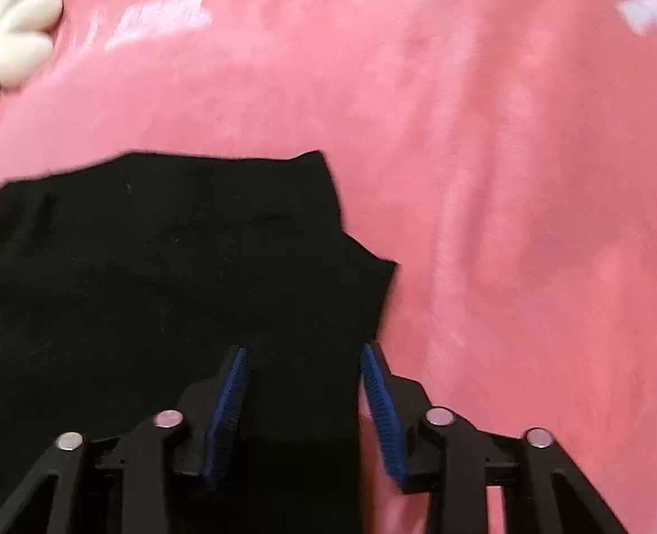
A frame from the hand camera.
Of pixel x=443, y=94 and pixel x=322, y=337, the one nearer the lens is pixel x=322, y=337.
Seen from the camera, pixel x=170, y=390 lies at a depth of 5 inches.
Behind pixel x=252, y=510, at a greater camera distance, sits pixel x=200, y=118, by 6 inches.
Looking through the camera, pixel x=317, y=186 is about 8 inches away.
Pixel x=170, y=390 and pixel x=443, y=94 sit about 11 inches from each other.
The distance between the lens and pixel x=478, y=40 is 9 inches.
